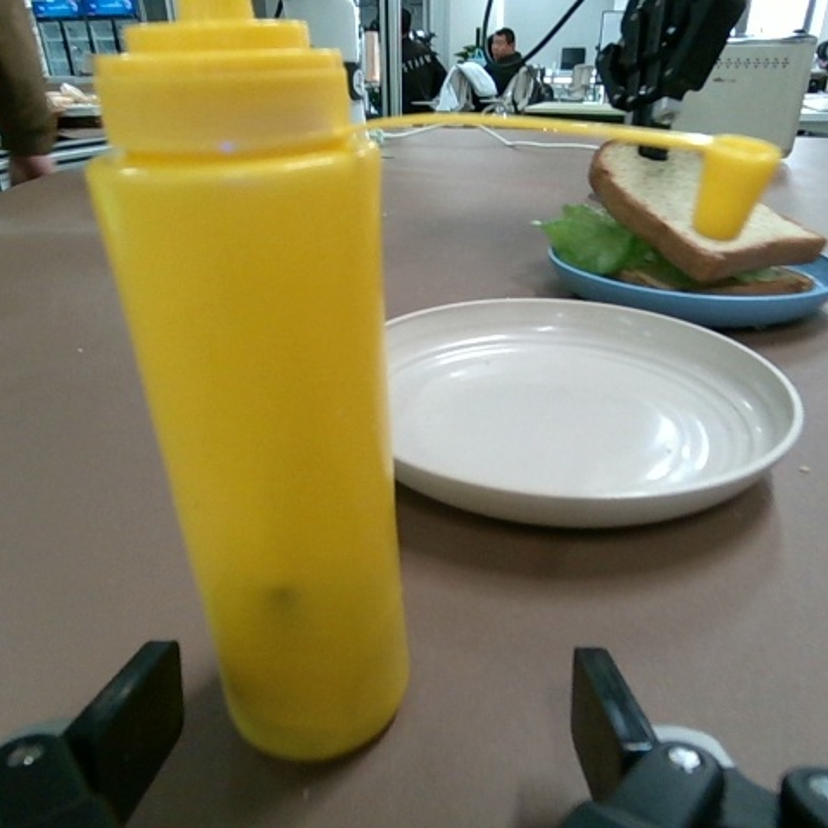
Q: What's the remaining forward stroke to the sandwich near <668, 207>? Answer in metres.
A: 0.278 m in the pointing direction.
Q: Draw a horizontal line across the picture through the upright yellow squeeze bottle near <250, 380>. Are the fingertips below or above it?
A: In the picture, the fingertips are below the upright yellow squeeze bottle near <250, 380>.
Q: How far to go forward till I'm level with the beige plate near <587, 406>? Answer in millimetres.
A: About 153 mm, forward only.
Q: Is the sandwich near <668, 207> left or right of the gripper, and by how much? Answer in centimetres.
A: My estimate is 16.7 cm right.
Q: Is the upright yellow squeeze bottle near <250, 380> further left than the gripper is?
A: yes
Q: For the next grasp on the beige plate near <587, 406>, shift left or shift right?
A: Right, as far as I can tell.
